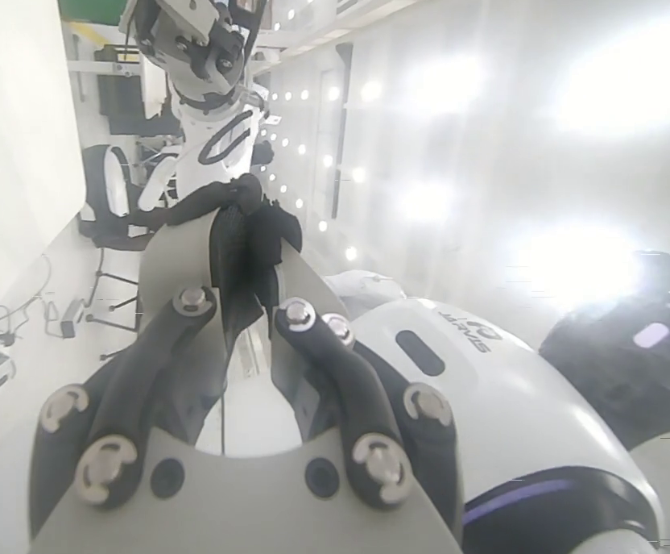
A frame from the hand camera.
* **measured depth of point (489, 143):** 6.06 m
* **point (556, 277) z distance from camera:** 6.08 m
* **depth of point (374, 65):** 6.47 m
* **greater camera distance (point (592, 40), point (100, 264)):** point (592, 40)
